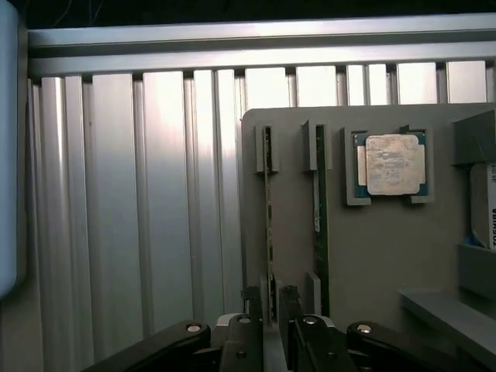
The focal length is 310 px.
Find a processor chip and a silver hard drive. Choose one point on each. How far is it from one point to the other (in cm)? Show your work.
Processor chip: pixel (394, 165), depth: about 21.7 cm
Silver hard drive: pixel (484, 205), depth: about 21.2 cm
Offset in the image plane: about 6.7 cm
Depth offset = 21.7 - 21.2 = 0.5 cm
Distance = sqrt(offset in the image plane^2 + depth offset^2) = sqrt(6.7^2 + 0.5^2) = 6.7 cm
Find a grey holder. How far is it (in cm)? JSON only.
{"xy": [372, 256], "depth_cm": 23.1}
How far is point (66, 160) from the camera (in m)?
0.24
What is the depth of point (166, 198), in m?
0.24
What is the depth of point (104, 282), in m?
0.24
